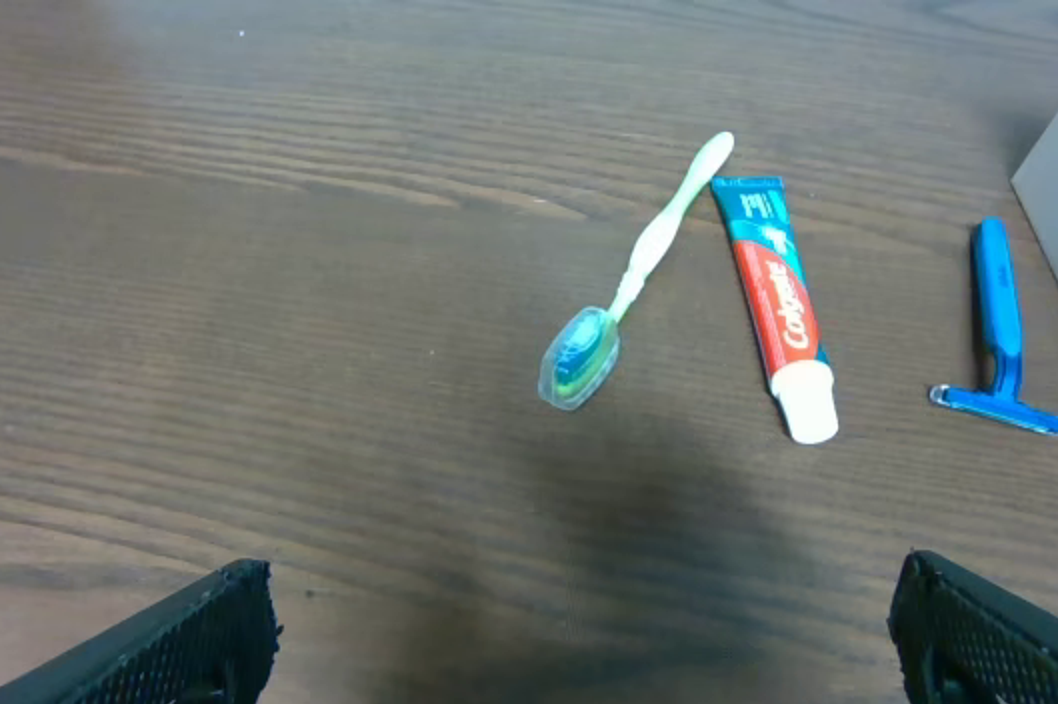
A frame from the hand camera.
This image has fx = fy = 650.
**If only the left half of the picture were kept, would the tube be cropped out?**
yes

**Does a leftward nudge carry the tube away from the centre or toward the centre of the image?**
toward the centre

